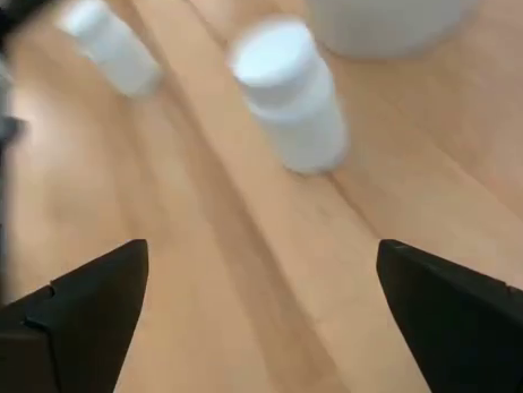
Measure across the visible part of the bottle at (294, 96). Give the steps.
Actual size ≈ 3.7 cm
Edge pixels: (254, 117), (332, 78)
Size in the image = √((332 − 254)² + (117 − 78)²) = 87 px
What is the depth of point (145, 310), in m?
0.205
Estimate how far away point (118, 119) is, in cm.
30.2
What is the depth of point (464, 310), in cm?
7.2
